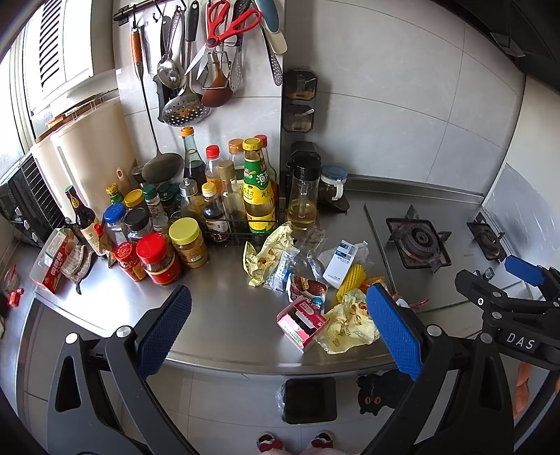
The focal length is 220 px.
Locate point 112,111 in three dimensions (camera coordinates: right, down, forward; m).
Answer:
(-0.456, -0.308, 0.388)

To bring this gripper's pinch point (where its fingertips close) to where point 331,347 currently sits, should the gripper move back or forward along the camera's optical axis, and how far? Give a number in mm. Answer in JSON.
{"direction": "forward", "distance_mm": 216}

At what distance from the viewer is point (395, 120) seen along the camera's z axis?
0.573 metres

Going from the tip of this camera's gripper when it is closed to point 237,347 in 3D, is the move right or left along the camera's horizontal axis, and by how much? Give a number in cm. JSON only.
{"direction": "left", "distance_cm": 8.5}

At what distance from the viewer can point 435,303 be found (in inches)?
16.39

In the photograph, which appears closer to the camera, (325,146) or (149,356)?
(149,356)

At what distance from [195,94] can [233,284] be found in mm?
436

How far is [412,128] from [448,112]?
0.580ft

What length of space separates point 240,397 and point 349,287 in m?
0.947

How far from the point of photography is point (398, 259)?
51.7cm

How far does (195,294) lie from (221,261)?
107 mm

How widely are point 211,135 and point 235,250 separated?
307 millimetres

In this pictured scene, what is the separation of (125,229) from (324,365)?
533 mm

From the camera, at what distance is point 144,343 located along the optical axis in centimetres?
6.2

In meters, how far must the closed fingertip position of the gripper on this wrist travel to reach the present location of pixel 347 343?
0.320

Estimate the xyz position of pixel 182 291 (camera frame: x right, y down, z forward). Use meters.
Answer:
(-0.051, 0.034, 0.100)

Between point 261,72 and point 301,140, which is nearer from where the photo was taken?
point 261,72

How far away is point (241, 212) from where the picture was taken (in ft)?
1.652

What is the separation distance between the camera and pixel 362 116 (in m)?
0.576

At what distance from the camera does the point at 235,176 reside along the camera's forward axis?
1.436 ft

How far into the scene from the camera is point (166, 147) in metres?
0.504

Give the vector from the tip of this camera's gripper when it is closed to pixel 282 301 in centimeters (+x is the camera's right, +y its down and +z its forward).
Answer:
(0.5, 13.1, 31.9)

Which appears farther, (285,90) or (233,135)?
(233,135)

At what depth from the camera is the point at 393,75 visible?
1.525 feet

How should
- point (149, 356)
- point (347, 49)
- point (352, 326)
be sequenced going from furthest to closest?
point (347, 49) → point (352, 326) → point (149, 356)

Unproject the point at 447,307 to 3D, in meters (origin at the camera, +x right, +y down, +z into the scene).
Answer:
(0.440, 0.216, 0.411)

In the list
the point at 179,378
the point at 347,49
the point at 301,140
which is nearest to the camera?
the point at 347,49
